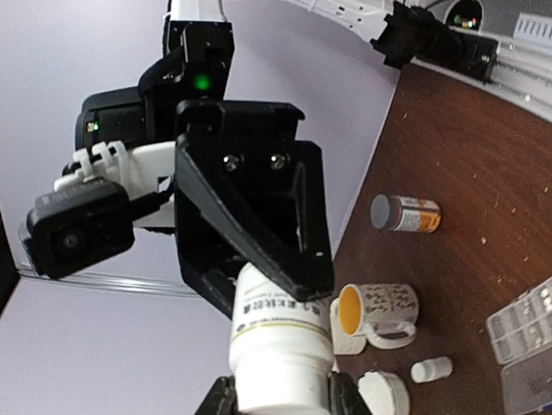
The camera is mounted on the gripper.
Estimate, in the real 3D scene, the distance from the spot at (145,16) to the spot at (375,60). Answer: Around 19.3 inches.
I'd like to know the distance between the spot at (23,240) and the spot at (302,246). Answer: Around 4.5 inches.
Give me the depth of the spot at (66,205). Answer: Around 4.6 inches.
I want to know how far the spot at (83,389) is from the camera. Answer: Around 23.0 inches.
